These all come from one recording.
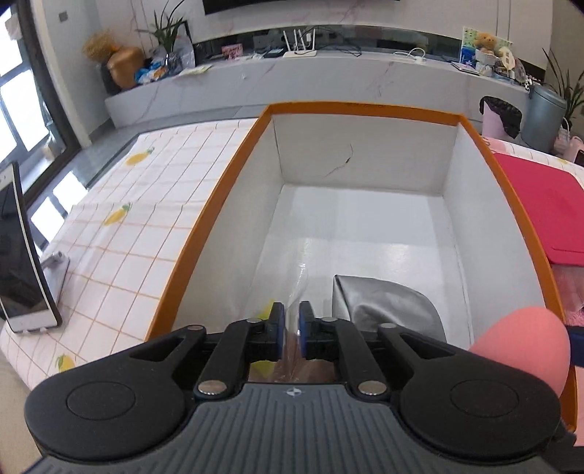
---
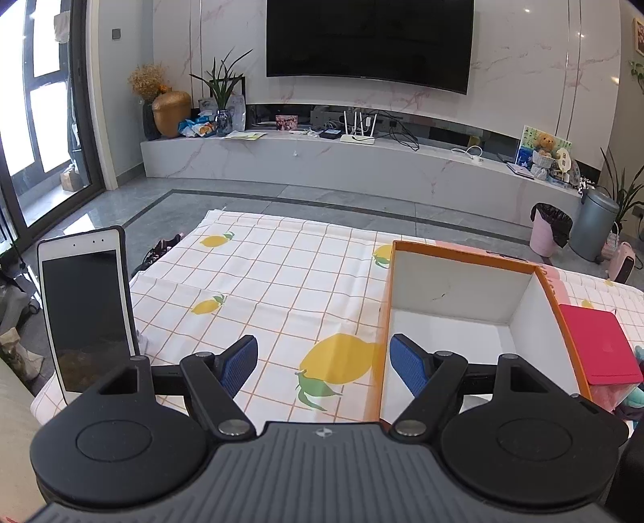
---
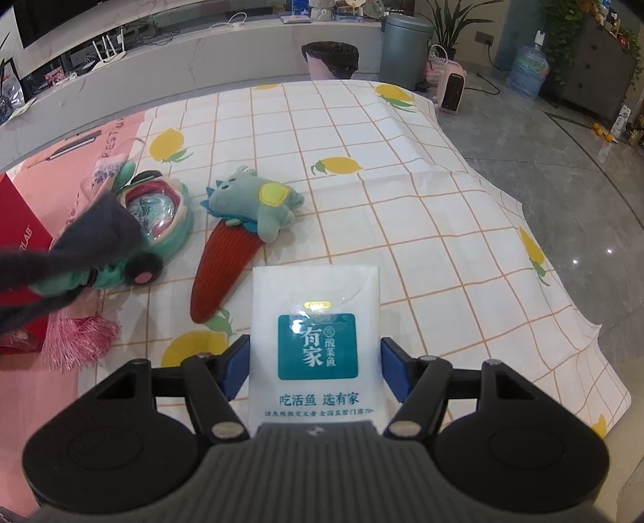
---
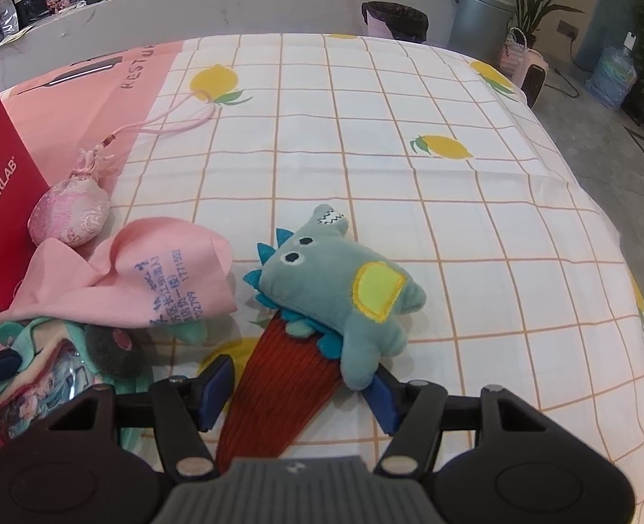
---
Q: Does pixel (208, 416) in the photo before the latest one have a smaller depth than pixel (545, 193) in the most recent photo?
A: yes
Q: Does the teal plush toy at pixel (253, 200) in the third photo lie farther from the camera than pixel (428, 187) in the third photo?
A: no
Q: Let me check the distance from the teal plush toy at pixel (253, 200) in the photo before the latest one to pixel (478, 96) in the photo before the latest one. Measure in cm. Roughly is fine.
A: 180
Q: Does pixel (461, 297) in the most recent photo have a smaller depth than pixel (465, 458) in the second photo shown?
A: no
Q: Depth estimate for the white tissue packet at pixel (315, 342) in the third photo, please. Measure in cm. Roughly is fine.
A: 12
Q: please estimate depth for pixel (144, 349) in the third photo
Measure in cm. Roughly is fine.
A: 19
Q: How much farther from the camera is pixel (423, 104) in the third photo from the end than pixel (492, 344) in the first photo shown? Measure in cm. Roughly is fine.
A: 146
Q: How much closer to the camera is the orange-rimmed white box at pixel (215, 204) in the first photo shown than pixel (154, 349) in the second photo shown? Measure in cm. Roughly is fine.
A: 17
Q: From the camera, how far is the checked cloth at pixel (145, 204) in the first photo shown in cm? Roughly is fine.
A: 36
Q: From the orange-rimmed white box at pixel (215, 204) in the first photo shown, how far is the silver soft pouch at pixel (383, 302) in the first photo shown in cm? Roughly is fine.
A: 14
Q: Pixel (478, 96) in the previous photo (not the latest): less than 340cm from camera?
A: yes
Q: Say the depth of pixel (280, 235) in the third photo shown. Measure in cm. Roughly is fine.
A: 24
